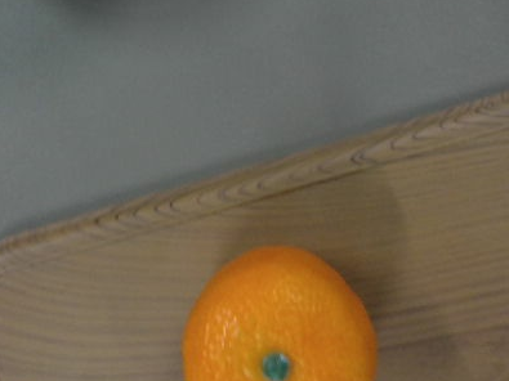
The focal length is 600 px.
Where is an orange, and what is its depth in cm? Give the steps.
Position in the image: (281, 339)
Edge pixels: (183, 341), (376, 341)
Size in the image = 376 - 183 = 193 px
Real size ~ 6.9 cm
Depth = focal length * real size / size in the image = 600 * 6.9 / 193 = 21.5 cm
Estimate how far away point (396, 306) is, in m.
0.252
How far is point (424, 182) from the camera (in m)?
0.255
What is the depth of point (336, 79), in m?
0.271
